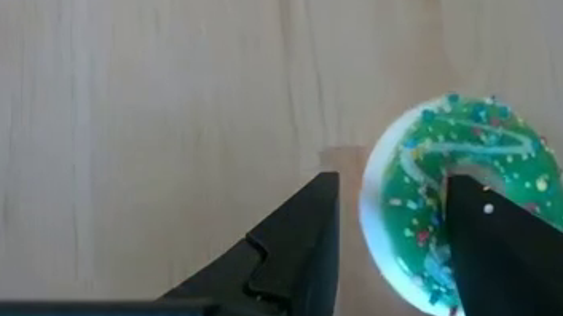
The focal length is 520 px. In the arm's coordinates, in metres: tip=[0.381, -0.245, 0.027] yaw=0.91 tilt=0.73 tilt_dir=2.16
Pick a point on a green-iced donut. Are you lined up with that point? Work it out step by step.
Green-iced donut: pixel (468, 133)
Where the gripper would land if lowered straight down: (404, 202)
Offset right in the picture ≈ 0.013 m
Offset up in the picture ≈ 0.015 m
Picture right, in the arm's axes = (cos(yaw), sin(yaw)) = (cos(0.91), sin(0.91)) = (0.614, 0.790)
Picture up, in the arm's axes = (-sin(yaw), cos(yaw)) = (-0.790, 0.614)
Move = offset right * picture right + offset up * picture up = 0.013 * (0.614, 0.790) + 0.015 * (-0.790, 0.614) = (-0.004, 0.019) m
New position = tip + move = (0.381, -0.245) + (-0.004, 0.019) = (0.377, -0.226) m
Length of the move = sqrt((-0.004)^2 + 0.019^2) = 0.019 m
Lined up (within 0.02 m)? 0.019 < 0.02, so yes
